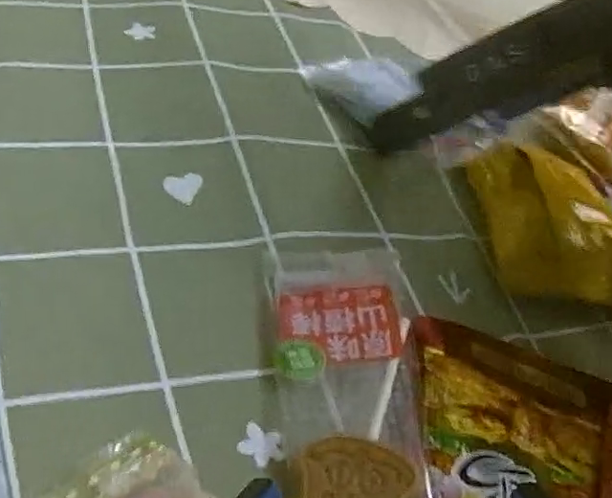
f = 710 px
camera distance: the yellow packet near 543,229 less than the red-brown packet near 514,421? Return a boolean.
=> false
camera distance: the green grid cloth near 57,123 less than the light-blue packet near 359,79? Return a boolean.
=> true
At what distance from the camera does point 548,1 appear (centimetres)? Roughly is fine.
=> That's 40 centimetres.
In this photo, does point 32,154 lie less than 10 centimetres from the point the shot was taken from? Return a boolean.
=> false
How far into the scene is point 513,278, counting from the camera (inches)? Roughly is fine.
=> Around 11 inches.
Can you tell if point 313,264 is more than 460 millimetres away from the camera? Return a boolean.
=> false
